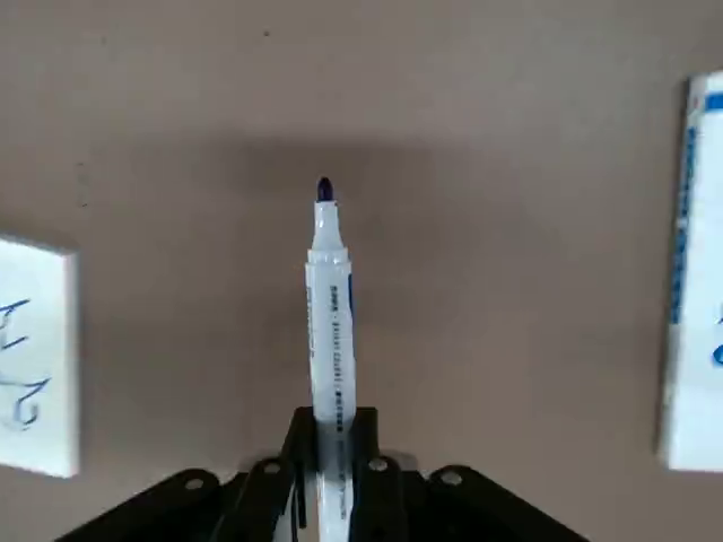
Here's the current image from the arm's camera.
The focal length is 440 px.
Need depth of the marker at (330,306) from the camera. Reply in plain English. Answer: About 5.3 inches.
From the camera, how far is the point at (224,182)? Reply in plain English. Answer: Maybe 11.1 inches.
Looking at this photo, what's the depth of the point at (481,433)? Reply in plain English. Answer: 12.1 inches from the camera.
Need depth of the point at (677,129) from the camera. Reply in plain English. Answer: Around 9.2 inches.
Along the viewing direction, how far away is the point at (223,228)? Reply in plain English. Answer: That's 11.5 inches.
